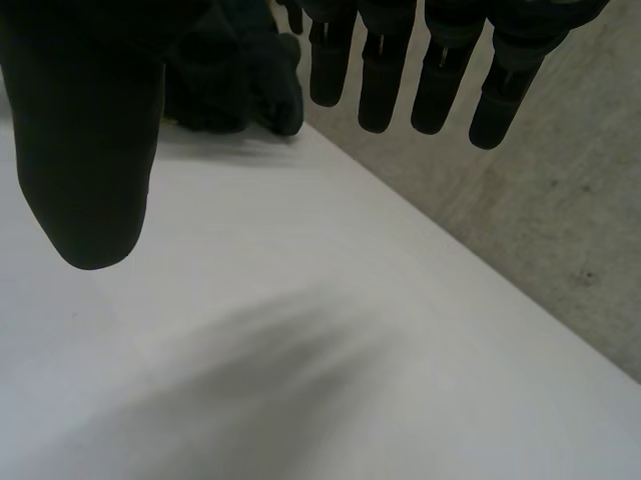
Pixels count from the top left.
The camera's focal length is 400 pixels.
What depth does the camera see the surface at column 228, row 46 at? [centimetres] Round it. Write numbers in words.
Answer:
forty-six centimetres
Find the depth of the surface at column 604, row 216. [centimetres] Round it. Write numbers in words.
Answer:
fifty-two centimetres
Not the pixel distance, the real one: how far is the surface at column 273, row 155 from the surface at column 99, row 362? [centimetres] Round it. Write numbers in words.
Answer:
forty-two centimetres
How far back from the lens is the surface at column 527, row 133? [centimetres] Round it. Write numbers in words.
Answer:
fifty-seven centimetres
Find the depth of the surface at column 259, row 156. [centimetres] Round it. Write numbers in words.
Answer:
fifty-six centimetres
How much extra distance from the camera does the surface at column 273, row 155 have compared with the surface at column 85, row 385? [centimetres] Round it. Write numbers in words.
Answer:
thirty-eight centimetres
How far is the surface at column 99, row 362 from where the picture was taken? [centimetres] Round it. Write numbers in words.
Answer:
twenty-two centimetres
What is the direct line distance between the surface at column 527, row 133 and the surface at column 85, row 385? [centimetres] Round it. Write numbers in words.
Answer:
sixty centimetres
